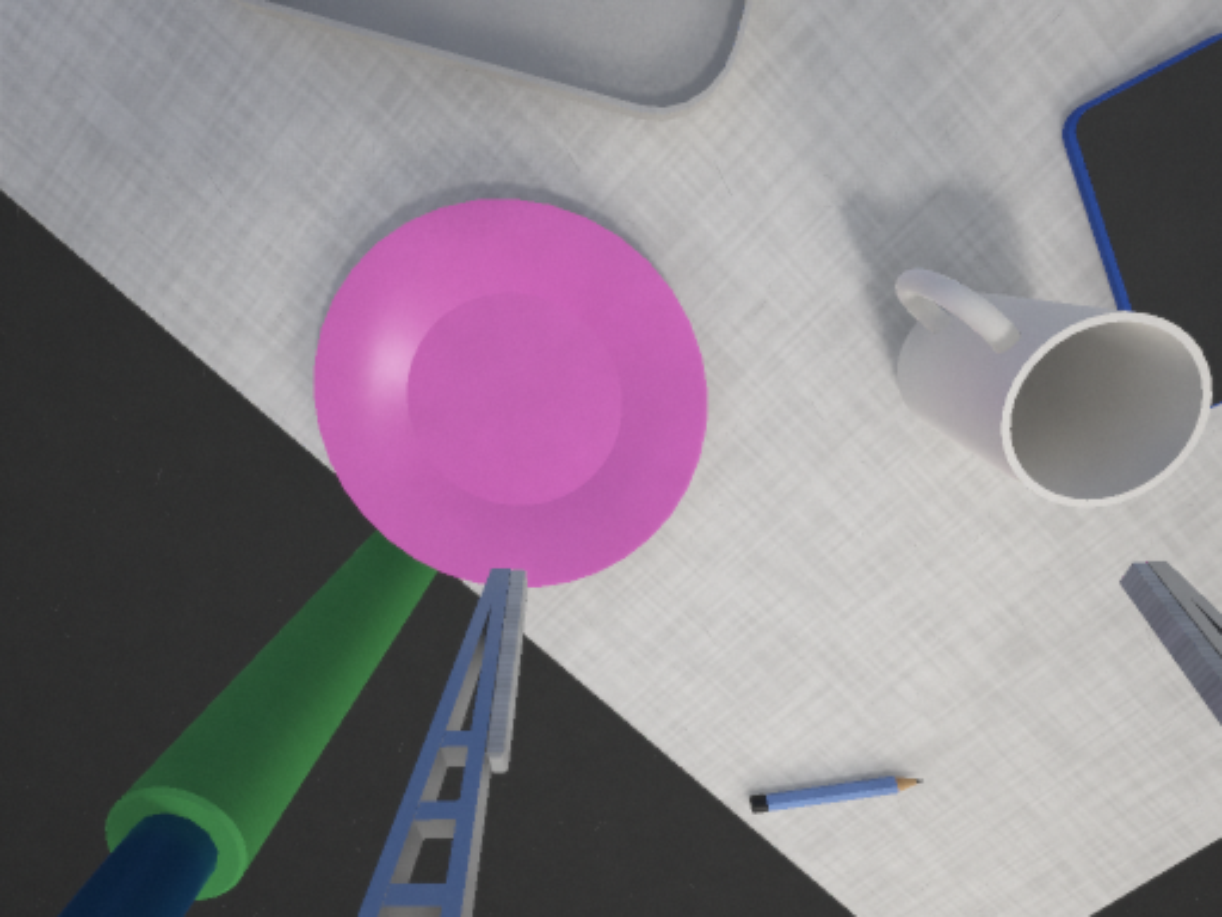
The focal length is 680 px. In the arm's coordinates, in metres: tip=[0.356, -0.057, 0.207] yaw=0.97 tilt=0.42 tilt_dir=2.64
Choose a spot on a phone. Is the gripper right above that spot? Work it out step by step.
Phone: pixel (1158, 192)
Going straight down, the gripper lands at: (702, 352)
Gap right in the image ≈ 0.197 m
Gap up in the image ≈ 0.071 m
Image right, in the arm's axes = (cos(yaw), sin(yaw)) = (cos(0.97), sin(0.97)) = (0.565, 0.825)
Image up, in the arm's axes = (-sin(yaw), cos(yaw)) = (-0.825, 0.565)
Move = gap right · image right + gap up · image up = 0.197 · (0.565, 0.825) + 0.071 · (-0.825, 0.565) = (0.053, 0.203) m
Target = tip + move = (0.356, -0.057) + (0.053, 0.203) = (0.409, 0.146) m
Length of the move = √(0.053² + 0.203²) = 0.210 m
Lined up (within 0.02 m)? 0.210 ≥ 0.02, so no
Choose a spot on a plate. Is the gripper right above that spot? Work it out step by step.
Plate: pixel (509, 392)
Going straight down, the gripper lands at: (702, 352)
Gap right in the image ≈ -0.097 m
Gap up in the image ≈ -0.018 m
Image right, in the arm's axes = (cos(yaw), sin(yaw)) = (cos(0.97), sin(0.97)) = (0.565, 0.825)
Image up, in the arm's axes = (-sin(yaw), cos(yaw)) = (-0.825, 0.565)
Move = gap right · image right + gap up · image up = -0.097 · (0.565, 0.825) + (-0.018) · (-0.825, 0.565) = (-0.040, -0.090) m
Target = tip + move = (0.356, -0.057) + (-0.040, -0.090) = (0.316, -0.147) m
Length of the move = √((-0.040)² + (-0.090)²) = 0.098 m
Lined up (within 0.02 m)? 0.098 ≥ 0.02, so no
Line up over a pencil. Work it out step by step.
Pencil: pixel (829, 794)
Going straight down, the gripper lands at: (702, 352)
Gap right in the image ≈ 0.081 m
Gap up in the image ≈ -0.260 m
Image right, in the arm's axes = (cos(yaw), sin(yaw)) = (cos(0.97), sin(0.97)) = (0.565, 0.825)
Image up, in the arm's axes = (-sin(yaw), cos(yaw)) = (-0.825, 0.565)
Move = gap right · image right + gap up · image up = 0.081 · (0.565, 0.825) + (-0.260) · (-0.825, 0.565) = (0.260, -0.080) m
Target = tip + move = (0.356, -0.057) + (0.260, -0.080) = (0.616, -0.137) m
Length of the move = √(0.260² + (-0.080)²) = 0.272 m
Lined up before the move (within 0.02 m)? 0.272 ≥ 0.02, so no
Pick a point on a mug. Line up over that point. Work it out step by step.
Mug: pixel (1070, 407)
Going straight down, the gripper lands at: (702, 352)
Gap right in the image ≈ 0.160 m
Gap up in the image ≈ -0.019 m
Image right, in the arm's axes = (cos(yaw), sin(yaw)) = (cos(0.97), sin(0.97)) = (0.565, 0.825)
Image up, in the arm's axes = (-sin(yaw), cos(yaw)) = (-0.825, 0.565)
Move = gap right · image right + gap up · image up = 0.160 · (0.565, 0.825) + (-0.019) · (-0.825, 0.565) = (0.106, 0.121) m
Target = tip + move = (0.356, -0.057) + (0.106, 0.121) = (0.462, 0.064) m
Length of the move = √(0.106² + 0.121²) = 0.161 m
Lined up before the move (within 0.02 m)? 0.161 ≥ 0.02, so no
